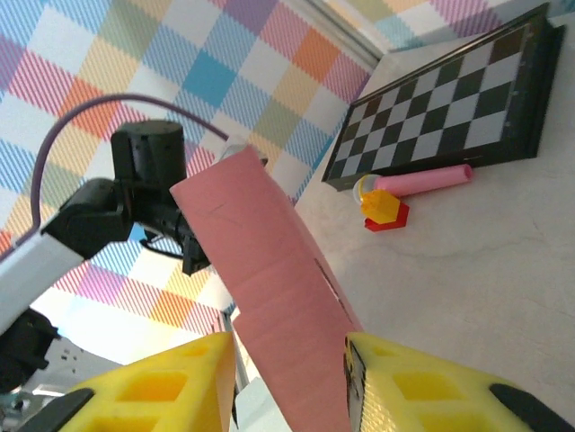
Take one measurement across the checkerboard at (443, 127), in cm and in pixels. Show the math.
Real size ≈ 33.2 cm
Edge pixels: (332, 183), (530, 85)
Size in pixels = √((530 − 332)² + (183 − 85)²) = 221 px
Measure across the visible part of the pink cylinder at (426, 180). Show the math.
Real size ≈ 12.9 cm
Edge pixels: (376, 188), (472, 174)
Size in pixels = √((472 − 376)² + (188 − 174)²) = 97 px
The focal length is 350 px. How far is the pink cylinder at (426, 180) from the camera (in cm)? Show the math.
Depth = focal length × real size ÷ size in pixels = 350 × 12.9 ÷ 97 = 46.5 cm
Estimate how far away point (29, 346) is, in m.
0.46
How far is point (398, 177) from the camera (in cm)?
49.7
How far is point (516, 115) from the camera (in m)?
0.37
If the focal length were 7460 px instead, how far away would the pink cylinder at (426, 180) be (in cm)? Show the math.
Depth = focal length × real size ÷ size in pixels = 7460 × 12.9 ÷ 97 = 992.1 cm
